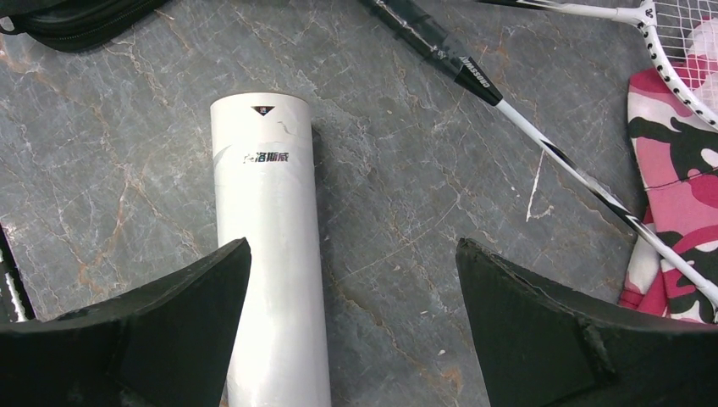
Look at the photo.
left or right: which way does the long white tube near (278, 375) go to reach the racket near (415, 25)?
right
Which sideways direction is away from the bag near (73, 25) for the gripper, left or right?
right
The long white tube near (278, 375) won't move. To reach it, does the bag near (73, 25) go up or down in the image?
down
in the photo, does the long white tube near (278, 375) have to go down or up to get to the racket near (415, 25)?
up
